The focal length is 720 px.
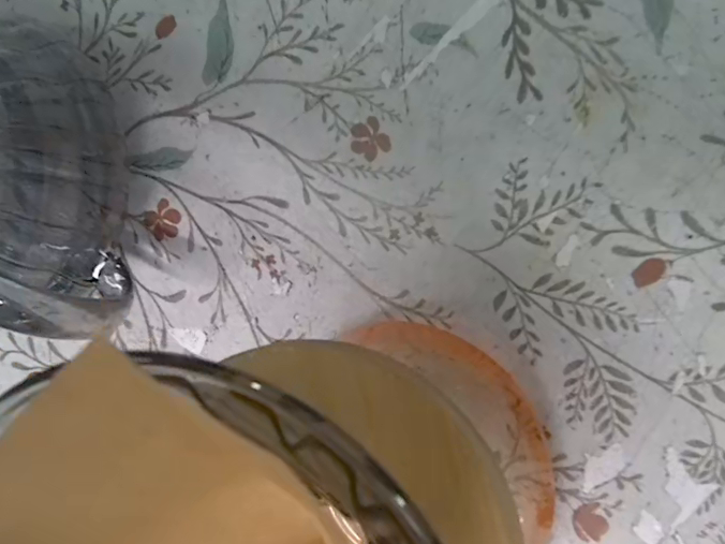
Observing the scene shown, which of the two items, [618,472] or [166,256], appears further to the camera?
[166,256]

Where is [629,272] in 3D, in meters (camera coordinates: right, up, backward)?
(0.085, -0.001, -0.231)

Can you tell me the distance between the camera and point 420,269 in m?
0.253

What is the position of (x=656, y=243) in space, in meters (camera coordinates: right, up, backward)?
(0.093, 0.007, -0.228)

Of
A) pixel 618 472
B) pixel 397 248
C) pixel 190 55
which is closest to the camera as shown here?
pixel 618 472

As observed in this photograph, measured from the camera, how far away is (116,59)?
29.1 cm

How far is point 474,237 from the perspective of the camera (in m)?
0.247

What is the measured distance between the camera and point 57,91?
0.256 m

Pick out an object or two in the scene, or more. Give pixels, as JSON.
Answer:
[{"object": "wood collar", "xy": [456, 440]}]

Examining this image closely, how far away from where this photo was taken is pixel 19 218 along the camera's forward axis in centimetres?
24.4

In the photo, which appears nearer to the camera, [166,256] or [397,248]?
[397,248]

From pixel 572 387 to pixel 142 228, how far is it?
0.568 ft

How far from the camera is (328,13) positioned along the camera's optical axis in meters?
0.262

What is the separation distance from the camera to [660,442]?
228 millimetres

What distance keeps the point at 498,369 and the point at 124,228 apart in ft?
0.511

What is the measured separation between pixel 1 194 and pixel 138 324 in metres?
0.074

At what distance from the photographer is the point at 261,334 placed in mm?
274

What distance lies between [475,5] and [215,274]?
129mm
